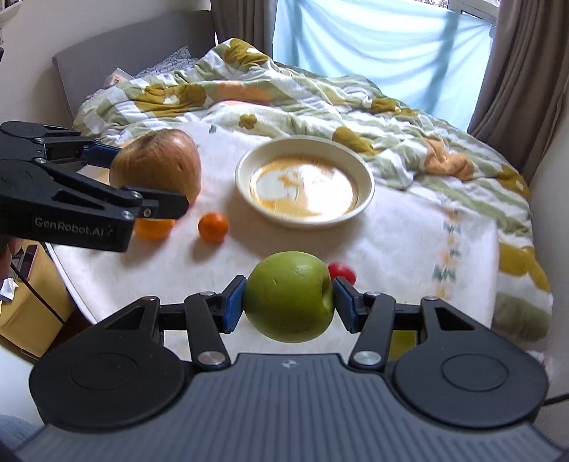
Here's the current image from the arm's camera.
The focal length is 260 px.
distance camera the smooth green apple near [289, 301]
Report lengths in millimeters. Roughly 114 millimeters.
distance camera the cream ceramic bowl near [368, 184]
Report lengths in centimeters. Roughly 36.2 centimeters.
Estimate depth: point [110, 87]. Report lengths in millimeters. Roughly 884 millimeters.
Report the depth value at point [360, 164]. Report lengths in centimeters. Roughly 39.0 centimeters.
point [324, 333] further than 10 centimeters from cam Yes.
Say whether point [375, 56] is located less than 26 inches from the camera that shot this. No.
